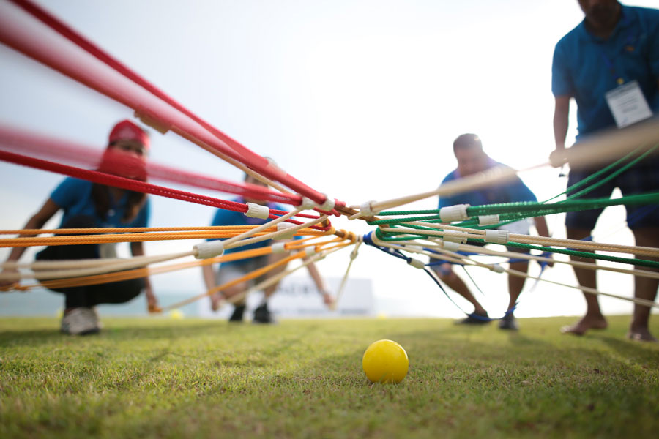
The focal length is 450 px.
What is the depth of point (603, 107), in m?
1.811
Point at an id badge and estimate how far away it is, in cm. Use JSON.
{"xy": [627, 104], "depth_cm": 173.7}
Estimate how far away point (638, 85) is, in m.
1.720
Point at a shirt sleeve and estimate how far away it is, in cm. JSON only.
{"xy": [561, 73], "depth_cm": 184.4}
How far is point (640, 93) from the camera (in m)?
1.714
